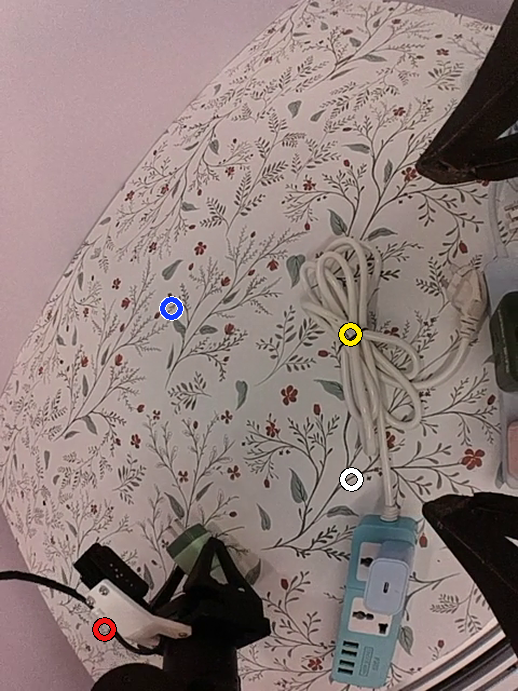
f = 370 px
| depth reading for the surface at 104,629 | 37.8 centimetres |
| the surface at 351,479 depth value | 28.7 centimetres |
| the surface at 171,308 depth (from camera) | 41.5 centimetres |
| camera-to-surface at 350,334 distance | 28.3 centimetres |
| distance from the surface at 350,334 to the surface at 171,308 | 21.9 centimetres |
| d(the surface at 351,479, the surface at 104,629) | 42.2 centimetres |
